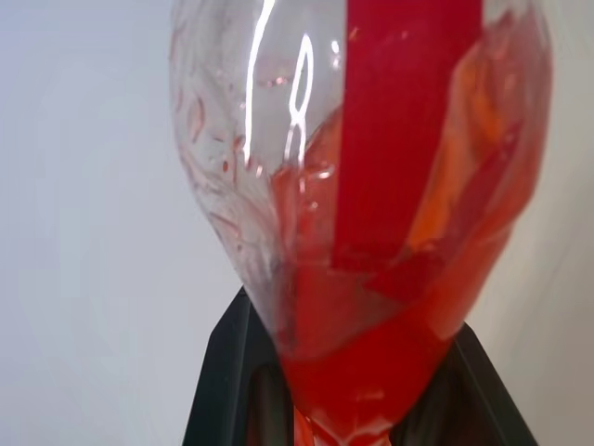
Could you estimate how far pixel (417, 411) is from the camera? Answer: 68 mm
camera to pixel (472, 344) distance pls Answer: 70 mm
Tell me how far into the scene pixel (275, 358) sits, measured from the camera. Answer: 64 mm
For this image, determine the depth of pixel (419, 428). Answer: 68 mm
Estimate depth: pixel (497, 390). Answer: 63 mm
How far into the scene is pixel (476, 382), counting from the camera? Answer: 62 mm
Quick check: how far is pixel (497, 390) from pixel (275, 358)? Answer: 39 mm
